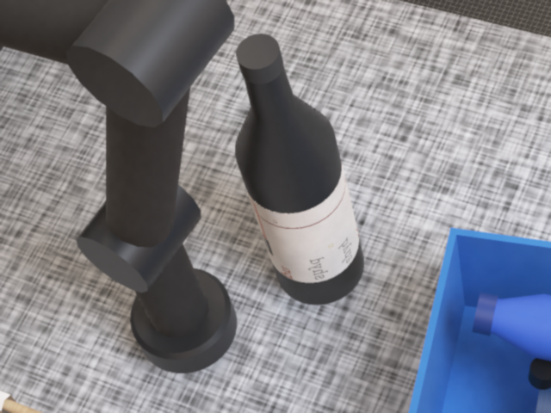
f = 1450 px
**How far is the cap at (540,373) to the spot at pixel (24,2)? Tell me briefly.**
Close to 46.4 cm.

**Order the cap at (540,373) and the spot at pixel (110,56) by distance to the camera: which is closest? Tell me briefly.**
The spot at pixel (110,56) sits closer.

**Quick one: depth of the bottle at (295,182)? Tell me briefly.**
Approximately 105.2 cm.

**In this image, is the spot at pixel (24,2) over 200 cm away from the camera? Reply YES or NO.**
NO

